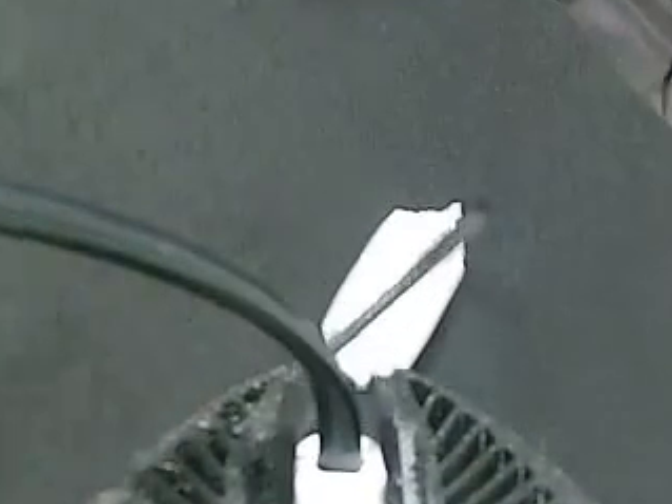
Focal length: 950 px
the spot at pixel (407, 479) z distance from camera = 11.5 cm
the spot at pixel (626, 405) z distance from camera = 34.8 cm
the spot at pixel (542, 211) z distance from camera = 37.1 cm
